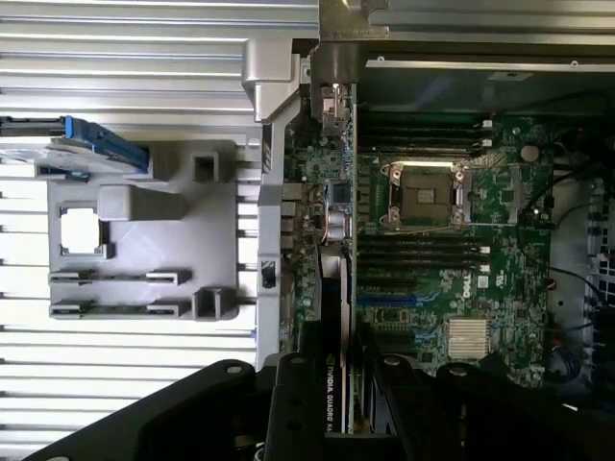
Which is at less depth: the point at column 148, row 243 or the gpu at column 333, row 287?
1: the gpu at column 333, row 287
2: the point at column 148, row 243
1
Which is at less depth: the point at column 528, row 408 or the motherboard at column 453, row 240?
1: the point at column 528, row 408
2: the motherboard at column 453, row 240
1
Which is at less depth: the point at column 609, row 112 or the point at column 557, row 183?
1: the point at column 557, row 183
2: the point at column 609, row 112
2
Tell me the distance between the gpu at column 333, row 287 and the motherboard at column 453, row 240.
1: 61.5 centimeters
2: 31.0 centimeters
2
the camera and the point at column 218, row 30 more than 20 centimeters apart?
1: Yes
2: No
1
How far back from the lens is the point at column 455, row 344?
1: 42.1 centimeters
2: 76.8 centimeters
1
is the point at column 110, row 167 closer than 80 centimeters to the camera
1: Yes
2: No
1
